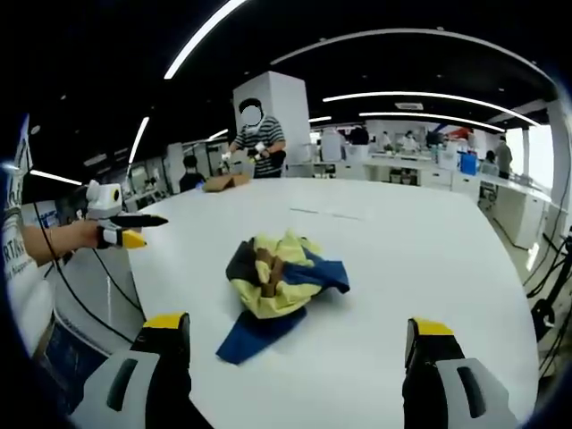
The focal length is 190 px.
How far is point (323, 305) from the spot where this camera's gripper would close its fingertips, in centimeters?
15.2

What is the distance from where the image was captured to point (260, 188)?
3.712 ft

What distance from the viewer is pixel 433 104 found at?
3.491m

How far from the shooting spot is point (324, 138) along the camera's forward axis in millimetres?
2377

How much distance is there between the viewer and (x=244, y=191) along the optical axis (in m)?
1.102

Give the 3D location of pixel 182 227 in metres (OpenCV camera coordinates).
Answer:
(-0.454, -0.012, 0.668)

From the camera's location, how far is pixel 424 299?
23.1 cm

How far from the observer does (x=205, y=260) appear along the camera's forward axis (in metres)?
0.417

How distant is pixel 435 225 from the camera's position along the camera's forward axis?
43.7 cm

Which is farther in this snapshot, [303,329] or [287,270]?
[287,270]

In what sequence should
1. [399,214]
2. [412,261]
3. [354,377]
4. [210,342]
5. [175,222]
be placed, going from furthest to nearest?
[175,222] → [399,214] → [412,261] → [210,342] → [354,377]

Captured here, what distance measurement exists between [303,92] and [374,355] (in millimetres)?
3961

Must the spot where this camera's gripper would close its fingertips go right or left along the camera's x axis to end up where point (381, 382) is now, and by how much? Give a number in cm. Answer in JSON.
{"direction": "right", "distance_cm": 8.1}

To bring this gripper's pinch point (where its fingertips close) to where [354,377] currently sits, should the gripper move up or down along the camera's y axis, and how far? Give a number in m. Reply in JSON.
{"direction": "down", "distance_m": 0.106}

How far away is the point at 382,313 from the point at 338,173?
2459 millimetres

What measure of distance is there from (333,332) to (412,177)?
476.7cm

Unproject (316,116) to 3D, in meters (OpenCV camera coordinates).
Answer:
(0.682, -3.626, 5.235)

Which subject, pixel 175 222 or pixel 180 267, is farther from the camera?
pixel 175 222

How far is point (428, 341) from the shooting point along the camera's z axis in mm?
62

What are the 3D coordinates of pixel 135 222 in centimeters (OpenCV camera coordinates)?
(-32.1, -1.5, 28.0)

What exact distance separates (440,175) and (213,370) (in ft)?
7.950

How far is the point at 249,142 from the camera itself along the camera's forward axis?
1567mm

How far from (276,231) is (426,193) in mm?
711

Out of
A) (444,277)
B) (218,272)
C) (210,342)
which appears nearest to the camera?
(210,342)

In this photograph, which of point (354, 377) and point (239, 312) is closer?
point (354, 377)

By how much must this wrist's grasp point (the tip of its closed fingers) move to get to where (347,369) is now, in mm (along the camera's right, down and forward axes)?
(47, 101, 37)

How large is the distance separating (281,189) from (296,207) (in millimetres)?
384
